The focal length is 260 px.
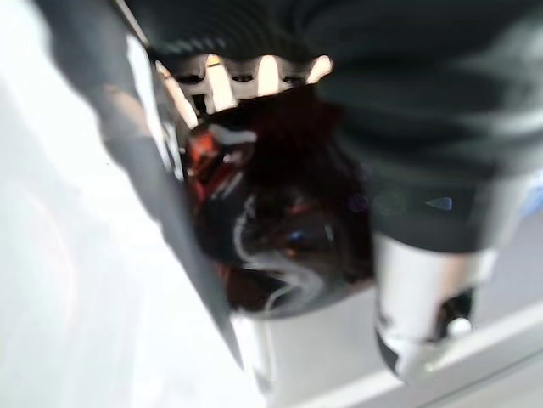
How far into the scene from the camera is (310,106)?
104 millimetres

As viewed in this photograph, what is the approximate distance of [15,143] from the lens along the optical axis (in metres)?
0.053

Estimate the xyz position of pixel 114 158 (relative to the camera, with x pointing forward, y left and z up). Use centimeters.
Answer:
(7.8, 4.8, 1.8)

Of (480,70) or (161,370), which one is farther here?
(161,370)

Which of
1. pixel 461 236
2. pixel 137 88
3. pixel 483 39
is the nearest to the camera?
pixel 483 39

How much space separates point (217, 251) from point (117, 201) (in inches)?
1.77

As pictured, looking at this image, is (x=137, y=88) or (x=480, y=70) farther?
(x=137, y=88)

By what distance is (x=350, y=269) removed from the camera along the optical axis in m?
0.115

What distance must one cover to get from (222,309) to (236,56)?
0.098 m

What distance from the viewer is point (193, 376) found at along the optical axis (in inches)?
4.07

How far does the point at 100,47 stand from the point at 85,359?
0.083 metres

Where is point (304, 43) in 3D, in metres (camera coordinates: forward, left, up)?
(0.062, -0.006, 0.041)

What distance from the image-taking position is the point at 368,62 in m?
0.053

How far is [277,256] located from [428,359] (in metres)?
0.066

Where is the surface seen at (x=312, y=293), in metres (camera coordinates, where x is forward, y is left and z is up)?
(0.118, -0.016, -0.033)

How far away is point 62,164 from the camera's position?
0.062 meters

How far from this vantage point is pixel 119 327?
0.073 metres

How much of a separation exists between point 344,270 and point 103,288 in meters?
0.087

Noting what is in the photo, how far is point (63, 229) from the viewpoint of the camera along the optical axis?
0.200 ft

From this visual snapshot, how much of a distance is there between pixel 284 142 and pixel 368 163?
4.8 centimetres

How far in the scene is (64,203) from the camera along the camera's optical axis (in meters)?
0.062

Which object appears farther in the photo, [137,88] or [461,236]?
[137,88]

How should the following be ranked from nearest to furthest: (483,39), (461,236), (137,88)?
(483,39) < (461,236) < (137,88)
